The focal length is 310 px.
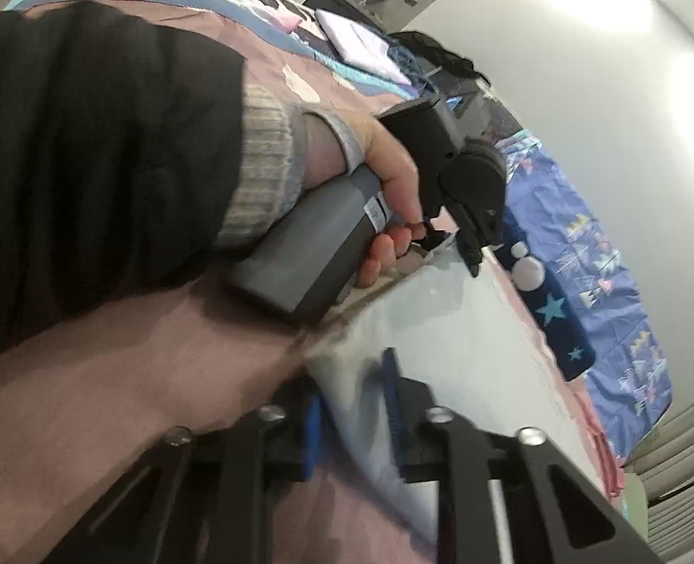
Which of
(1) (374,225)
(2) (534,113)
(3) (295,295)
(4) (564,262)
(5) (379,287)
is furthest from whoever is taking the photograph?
(2) (534,113)

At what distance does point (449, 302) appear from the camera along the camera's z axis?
0.641ft

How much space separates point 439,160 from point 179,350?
0.473 ft

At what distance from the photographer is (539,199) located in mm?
991

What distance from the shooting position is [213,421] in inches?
2.98

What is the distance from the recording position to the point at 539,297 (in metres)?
0.450

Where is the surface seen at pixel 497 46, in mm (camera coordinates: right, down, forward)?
(778, -1223, 1100)

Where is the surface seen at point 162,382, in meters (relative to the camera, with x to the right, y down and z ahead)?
(-0.051, 0.028, 0.071)

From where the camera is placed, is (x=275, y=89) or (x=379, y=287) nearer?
(x=379, y=287)

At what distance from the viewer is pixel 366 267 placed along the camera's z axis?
131 mm

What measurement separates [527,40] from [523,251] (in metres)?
1.450

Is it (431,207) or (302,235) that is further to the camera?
(431,207)

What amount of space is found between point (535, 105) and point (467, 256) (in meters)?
1.388

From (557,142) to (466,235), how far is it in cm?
133.6

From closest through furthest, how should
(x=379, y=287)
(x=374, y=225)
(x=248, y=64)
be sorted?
1. (x=374, y=225)
2. (x=379, y=287)
3. (x=248, y=64)

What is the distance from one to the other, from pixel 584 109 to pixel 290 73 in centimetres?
144.3

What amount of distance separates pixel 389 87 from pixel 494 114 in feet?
2.434

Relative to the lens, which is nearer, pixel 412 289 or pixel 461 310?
pixel 412 289

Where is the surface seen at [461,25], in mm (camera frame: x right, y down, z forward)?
(632, -1426, 1175)

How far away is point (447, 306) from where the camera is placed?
190 millimetres

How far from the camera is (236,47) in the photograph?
0.783ft

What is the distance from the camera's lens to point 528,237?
47.7 cm

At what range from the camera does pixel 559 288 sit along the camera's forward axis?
446 millimetres
